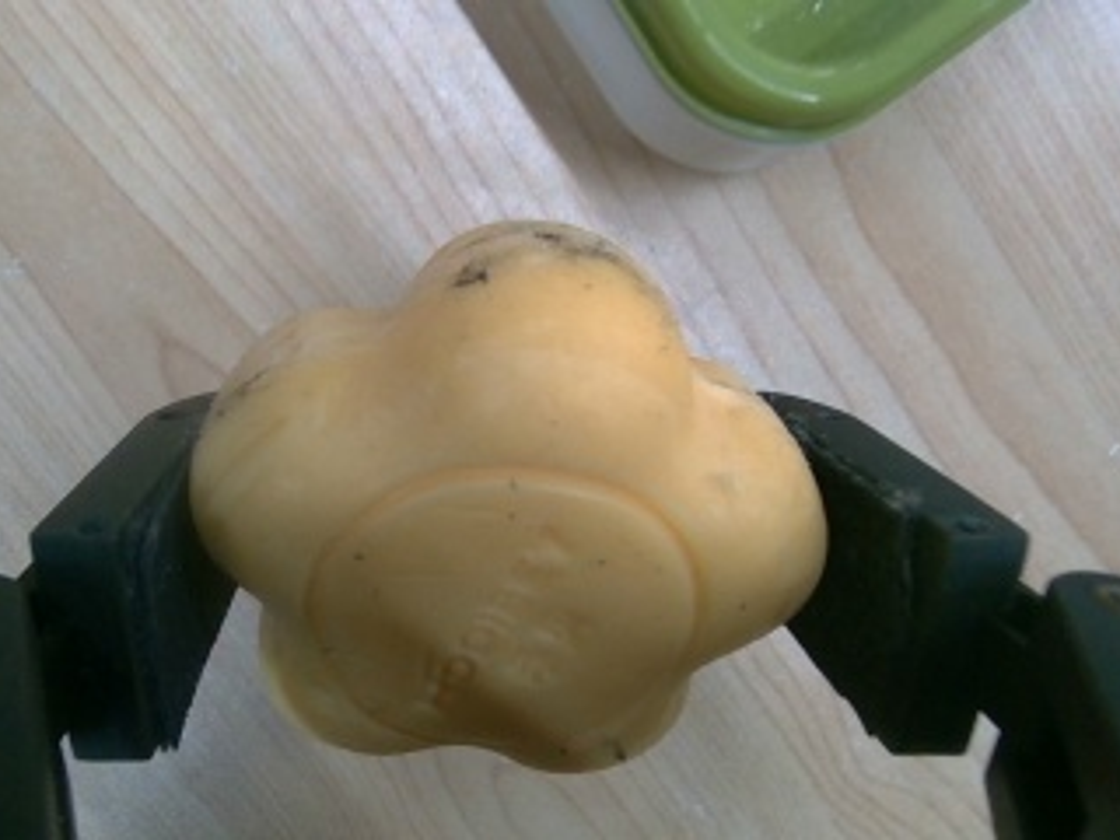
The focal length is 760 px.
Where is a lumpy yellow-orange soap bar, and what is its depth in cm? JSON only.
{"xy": [505, 491], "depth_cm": 6.2}
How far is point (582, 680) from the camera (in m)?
0.067
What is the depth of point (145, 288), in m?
0.128
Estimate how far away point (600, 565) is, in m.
0.063
